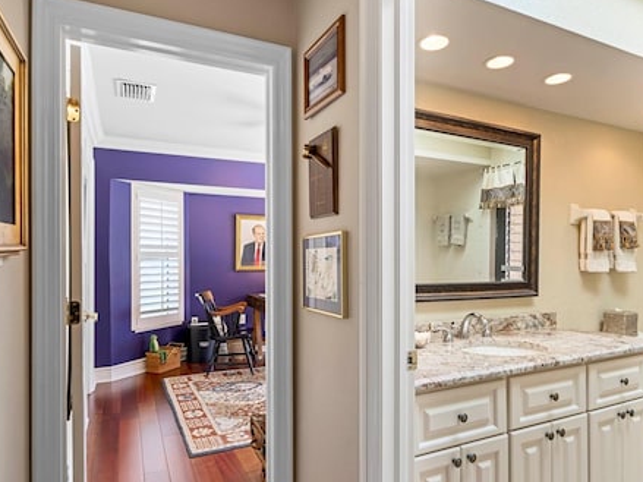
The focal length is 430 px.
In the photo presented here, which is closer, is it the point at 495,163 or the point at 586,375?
the point at 586,375

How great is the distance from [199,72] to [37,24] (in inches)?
63.1

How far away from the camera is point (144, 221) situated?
4.84 metres

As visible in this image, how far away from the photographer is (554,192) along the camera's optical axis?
260 centimetres

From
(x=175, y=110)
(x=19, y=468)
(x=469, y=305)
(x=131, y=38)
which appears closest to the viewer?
(x=19, y=468)

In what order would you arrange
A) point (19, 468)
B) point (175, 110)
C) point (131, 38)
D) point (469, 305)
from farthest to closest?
point (175, 110), point (469, 305), point (131, 38), point (19, 468)

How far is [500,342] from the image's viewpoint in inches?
88.4

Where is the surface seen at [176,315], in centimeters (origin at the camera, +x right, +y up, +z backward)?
(-172, -90, -513)

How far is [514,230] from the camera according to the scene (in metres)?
2.47

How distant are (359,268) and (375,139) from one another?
1.35 feet

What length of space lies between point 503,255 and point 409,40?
4.92 ft

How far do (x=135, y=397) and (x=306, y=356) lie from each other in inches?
110

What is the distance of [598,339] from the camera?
2216 mm

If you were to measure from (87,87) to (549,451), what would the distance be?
11.2 ft

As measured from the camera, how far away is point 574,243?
2663 mm

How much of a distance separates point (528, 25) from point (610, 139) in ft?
5.19

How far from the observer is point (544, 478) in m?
1.73

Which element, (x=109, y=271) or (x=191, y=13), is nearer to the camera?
(x=191, y=13)

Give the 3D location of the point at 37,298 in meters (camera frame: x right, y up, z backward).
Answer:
(-0.97, -0.20, -1.49)

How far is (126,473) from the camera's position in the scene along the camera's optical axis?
2498 mm

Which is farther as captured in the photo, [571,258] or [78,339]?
[571,258]

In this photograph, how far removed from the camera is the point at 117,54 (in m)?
2.80

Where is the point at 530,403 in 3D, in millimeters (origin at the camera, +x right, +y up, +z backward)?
(851, -661, -1698)
